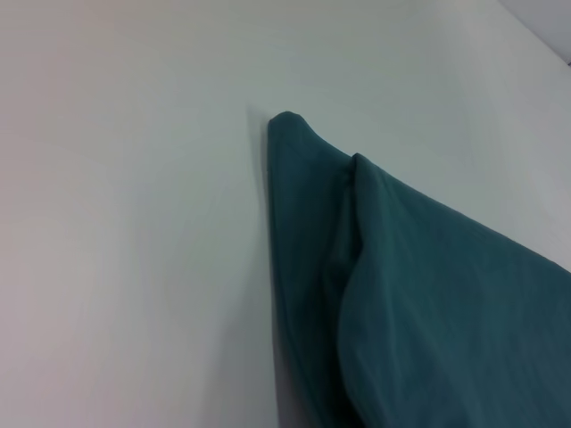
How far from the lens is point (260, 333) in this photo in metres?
0.222

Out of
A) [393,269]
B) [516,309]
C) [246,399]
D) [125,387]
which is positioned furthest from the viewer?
[516,309]

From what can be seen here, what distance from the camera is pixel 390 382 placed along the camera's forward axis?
23.8cm

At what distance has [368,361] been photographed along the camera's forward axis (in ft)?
0.780

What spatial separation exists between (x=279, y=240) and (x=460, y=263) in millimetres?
150

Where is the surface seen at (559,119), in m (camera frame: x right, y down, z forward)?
(0.404, -0.142, 0.792)

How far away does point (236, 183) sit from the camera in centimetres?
26.3

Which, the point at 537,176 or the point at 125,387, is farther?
the point at 537,176

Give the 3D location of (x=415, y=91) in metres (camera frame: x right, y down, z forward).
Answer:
(0.120, -0.113, 0.485)

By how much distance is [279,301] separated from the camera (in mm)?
239

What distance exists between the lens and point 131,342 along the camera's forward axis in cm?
18.4

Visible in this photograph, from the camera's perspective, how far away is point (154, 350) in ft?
0.618

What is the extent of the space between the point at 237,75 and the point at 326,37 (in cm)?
13.9

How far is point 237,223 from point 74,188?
7.4cm

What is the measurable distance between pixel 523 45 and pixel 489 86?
338 millimetres

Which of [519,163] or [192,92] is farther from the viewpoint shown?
[519,163]

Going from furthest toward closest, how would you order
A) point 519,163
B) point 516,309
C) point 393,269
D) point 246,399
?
point 519,163 > point 516,309 > point 393,269 > point 246,399

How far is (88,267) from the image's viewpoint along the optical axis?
189 millimetres

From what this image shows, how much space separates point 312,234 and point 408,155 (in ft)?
0.515

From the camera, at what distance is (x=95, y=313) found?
0.598 ft

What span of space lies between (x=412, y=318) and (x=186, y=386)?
132mm

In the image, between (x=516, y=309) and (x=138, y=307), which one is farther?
(x=516, y=309)

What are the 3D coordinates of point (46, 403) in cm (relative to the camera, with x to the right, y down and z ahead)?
(-6.7, 5.4, 15.8)
